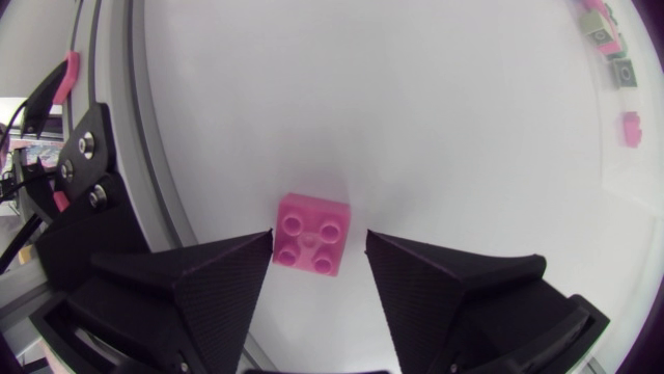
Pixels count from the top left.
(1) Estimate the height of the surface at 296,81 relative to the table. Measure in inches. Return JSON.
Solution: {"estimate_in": 0.0}
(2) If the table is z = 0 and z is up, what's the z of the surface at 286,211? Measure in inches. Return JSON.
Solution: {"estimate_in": 0.8}
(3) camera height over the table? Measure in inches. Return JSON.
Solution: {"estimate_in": 4.5}
